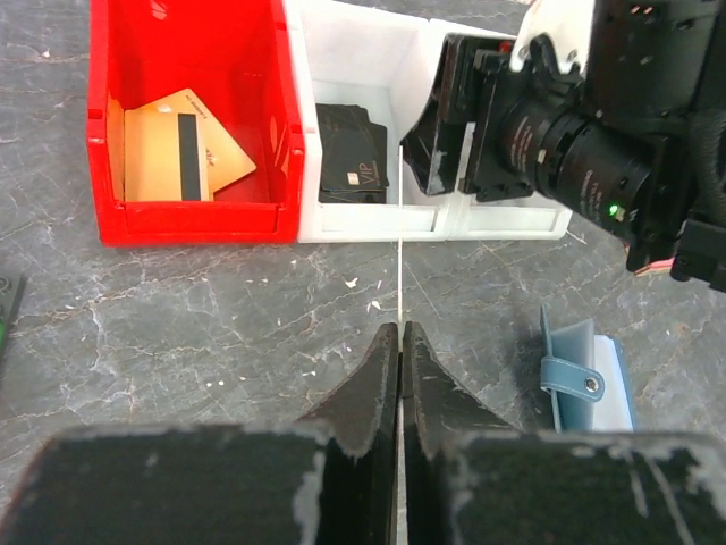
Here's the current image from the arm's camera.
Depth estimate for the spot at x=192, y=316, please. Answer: Close to 337 mm.
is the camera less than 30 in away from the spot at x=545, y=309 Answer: yes
